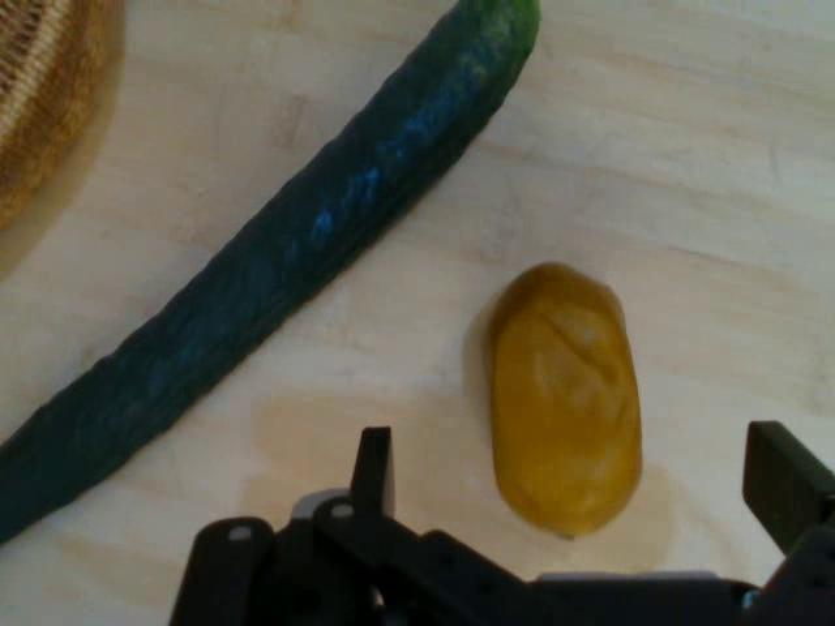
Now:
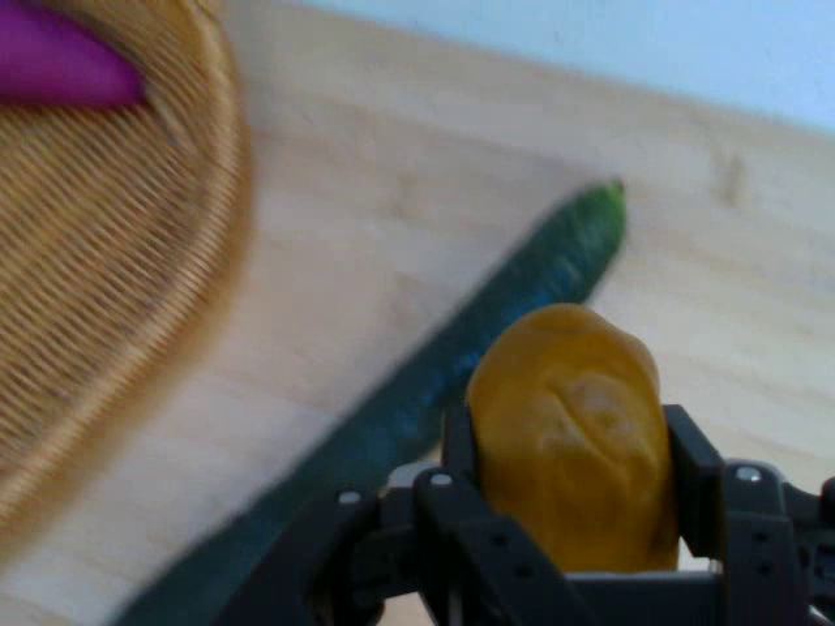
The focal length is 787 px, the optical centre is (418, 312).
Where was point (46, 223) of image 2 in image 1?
out of view
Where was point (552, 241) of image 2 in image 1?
[456, 37]
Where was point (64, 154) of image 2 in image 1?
out of view
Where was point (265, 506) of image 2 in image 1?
[140, 348]
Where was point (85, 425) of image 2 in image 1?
out of view
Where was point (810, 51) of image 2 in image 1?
out of view
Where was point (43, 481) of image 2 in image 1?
out of view
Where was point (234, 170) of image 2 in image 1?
out of view
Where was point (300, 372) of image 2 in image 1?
[181, 207]
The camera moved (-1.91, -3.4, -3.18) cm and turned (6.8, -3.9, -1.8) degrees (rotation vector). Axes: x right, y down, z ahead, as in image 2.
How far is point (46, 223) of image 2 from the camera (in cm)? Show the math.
Match in image 1: out of view, so can't triangulate
Depth ~ 38.3 cm
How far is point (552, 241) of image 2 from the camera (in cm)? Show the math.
Match in image 1: (456, 37)
Lens distortion: small
With the camera's turn undone = (456, 37) rotated by (-6.8, 3.9, 1.8) degrees = (515, 139)
Parallax in y = 139 - 241 = -102 px
Pixels from centre = 139 - 312 = -173 px
Depth = (focal length * move down - pixels from centre * move ahead) / parallax = (787 * (-3.4) - (-173) * (-3.18)) / (-102) = (-2675.8 - 550.14) / (-102) = -3225.94 / (-102) = 31.6 cm
